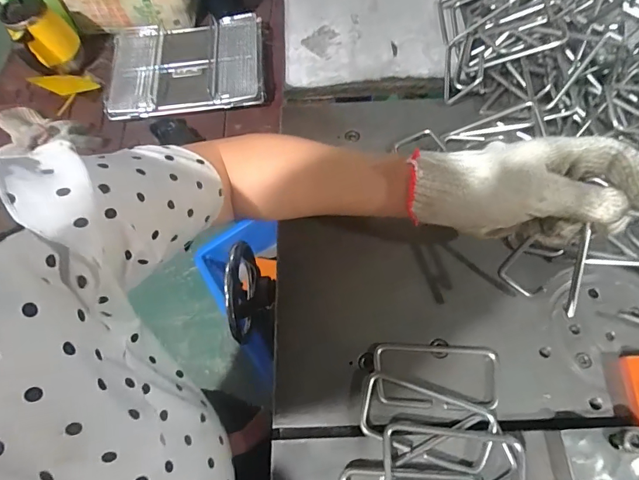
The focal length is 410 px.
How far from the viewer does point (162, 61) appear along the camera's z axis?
2.868 feet

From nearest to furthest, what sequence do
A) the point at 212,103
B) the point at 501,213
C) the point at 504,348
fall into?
the point at 501,213 → the point at 504,348 → the point at 212,103

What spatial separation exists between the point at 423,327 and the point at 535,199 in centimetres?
14.8

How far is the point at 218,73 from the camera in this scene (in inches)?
34.40

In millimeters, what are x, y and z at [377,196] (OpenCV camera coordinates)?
(49, -36, 349)

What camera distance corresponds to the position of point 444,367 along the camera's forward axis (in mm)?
349

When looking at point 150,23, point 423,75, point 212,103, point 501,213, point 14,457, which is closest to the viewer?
point 14,457

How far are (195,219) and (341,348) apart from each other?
0.172 metres

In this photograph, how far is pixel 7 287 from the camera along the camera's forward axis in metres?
0.207

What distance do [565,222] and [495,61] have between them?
0.251 metres

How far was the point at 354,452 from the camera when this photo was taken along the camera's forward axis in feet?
1.067

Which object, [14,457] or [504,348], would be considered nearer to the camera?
[14,457]

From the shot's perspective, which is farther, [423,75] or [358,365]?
[423,75]

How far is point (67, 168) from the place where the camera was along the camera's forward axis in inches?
10.39

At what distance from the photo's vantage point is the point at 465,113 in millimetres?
481

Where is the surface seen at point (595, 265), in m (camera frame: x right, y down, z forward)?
(0.261, 0.025, 0.383)

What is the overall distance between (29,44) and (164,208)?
2.528 feet

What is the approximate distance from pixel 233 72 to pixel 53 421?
31.26 inches

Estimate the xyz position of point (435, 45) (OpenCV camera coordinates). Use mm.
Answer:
(148, -245, 526)

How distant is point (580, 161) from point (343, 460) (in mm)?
284

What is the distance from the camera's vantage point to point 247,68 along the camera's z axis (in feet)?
2.857

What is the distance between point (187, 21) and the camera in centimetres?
95.3

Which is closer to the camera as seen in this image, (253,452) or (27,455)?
(27,455)
